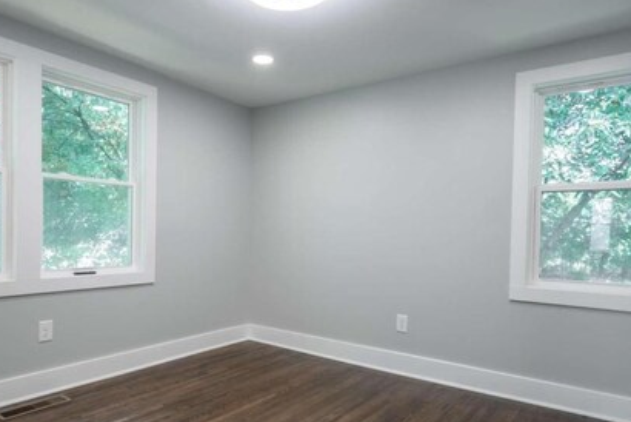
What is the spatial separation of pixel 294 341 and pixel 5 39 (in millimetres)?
3384

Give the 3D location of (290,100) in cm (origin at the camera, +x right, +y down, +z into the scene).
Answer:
(-28, -110, 444)

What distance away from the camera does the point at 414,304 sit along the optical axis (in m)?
3.61

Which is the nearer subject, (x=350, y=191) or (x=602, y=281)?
(x=602, y=281)

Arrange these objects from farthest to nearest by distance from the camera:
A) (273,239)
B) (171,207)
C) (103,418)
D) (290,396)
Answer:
(273,239)
(171,207)
(290,396)
(103,418)

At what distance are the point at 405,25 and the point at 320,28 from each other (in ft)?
1.75

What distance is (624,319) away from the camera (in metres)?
2.89

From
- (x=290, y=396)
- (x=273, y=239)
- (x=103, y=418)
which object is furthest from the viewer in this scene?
(x=273, y=239)

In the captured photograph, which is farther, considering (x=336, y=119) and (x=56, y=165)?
(x=336, y=119)

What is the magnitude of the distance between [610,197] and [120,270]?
11.8ft

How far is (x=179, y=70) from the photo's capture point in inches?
141

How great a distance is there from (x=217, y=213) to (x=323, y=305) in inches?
55.2

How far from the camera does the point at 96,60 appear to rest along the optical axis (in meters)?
3.19

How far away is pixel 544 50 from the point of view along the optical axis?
3.25 metres

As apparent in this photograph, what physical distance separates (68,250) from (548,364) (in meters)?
3.54

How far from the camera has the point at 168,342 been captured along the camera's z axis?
3.65 metres

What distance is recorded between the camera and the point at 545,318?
312 centimetres

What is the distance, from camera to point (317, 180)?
166 inches

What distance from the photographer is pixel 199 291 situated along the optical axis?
13.2ft

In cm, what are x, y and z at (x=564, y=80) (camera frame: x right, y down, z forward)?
(166, -87, 317)

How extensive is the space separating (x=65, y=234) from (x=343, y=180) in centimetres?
240

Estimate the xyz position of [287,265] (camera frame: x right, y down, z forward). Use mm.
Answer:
(-312, 570, 4365)

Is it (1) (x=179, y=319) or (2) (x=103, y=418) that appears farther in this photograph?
(1) (x=179, y=319)
